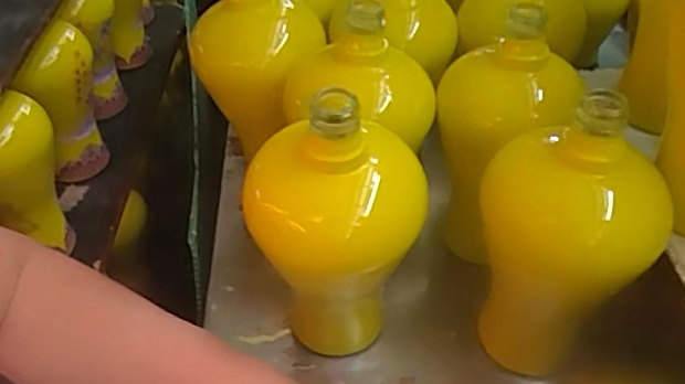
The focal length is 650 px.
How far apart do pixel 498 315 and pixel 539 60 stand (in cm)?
17.8

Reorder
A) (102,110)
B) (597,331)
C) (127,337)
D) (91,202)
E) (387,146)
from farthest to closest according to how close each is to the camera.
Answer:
(102,110) > (91,202) > (597,331) > (387,146) > (127,337)

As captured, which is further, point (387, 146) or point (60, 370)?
point (387, 146)

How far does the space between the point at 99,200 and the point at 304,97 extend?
0.34m

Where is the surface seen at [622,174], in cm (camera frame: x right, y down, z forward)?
(15.4, -0.9, 35.4)

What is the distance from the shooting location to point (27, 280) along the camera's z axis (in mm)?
371

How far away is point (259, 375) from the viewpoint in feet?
1.08

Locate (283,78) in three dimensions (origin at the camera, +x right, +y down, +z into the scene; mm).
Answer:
(-44, -84, 477)

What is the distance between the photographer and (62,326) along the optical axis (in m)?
0.36

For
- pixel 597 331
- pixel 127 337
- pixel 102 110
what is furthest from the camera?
pixel 102 110

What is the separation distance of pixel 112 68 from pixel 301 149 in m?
0.49

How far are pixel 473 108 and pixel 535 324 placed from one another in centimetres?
15.4

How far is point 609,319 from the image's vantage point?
45.7cm

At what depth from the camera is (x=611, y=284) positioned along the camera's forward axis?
383 millimetres

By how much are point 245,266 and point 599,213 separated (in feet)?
0.96

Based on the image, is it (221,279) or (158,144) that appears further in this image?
(158,144)

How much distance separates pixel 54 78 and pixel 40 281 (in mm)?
327

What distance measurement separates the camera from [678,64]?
1.242ft

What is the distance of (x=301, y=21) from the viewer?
51.4 cm

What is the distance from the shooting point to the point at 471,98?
17.69 inches

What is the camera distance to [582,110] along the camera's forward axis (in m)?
0.35

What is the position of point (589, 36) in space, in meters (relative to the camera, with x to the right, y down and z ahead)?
(0.246, -0.155, 0.644)

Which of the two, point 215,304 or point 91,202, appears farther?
point 91,202
